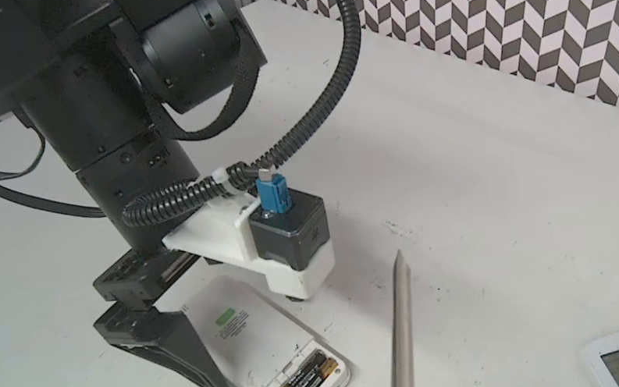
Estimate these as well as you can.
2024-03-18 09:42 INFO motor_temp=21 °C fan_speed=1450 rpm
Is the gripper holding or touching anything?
Can't tell, its fingertips are out of view

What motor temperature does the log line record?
21 °C

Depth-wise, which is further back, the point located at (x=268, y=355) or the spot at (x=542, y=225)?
Looks like the spot at (x=542, y=225).

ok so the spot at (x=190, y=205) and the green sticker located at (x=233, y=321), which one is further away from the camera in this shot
The green sticker located at (x=233, y=321) is the farther one.

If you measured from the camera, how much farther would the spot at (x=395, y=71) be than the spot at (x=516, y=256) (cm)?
I'd say 26.4 centimeters.

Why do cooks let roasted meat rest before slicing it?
Resting helps the meat keep more of its juices when it is cut.

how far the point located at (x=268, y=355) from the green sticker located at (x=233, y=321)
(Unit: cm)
~4.4 centimeters

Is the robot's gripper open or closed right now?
Can't tell from this angle

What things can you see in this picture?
There is a black robot arm with a coiled cable and a blue connector, a white device with batteries showing, a pointed metal rod, part of another white device, and a patterned backdrop behind a white surface.

